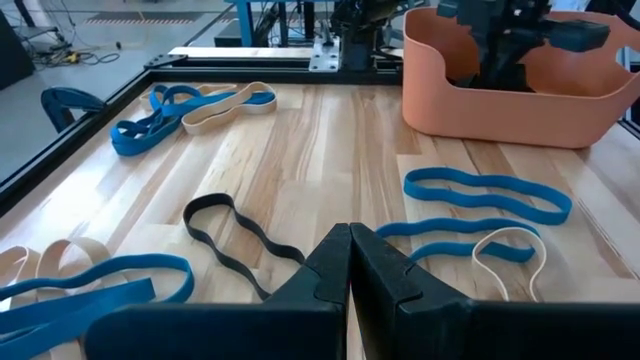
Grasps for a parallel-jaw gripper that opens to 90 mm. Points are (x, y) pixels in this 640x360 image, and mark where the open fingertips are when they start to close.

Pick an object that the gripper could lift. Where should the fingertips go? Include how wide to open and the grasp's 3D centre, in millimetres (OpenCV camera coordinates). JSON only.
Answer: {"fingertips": [[473, 234], [555, 276]], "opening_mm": 66, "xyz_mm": [160, 60, 272]}

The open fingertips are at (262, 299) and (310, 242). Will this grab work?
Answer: No

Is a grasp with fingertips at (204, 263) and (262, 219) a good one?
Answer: Yes

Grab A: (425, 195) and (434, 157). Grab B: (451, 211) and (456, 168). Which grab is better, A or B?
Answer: B

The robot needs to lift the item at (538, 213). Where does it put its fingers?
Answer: [[468, 214], [475, 171]]

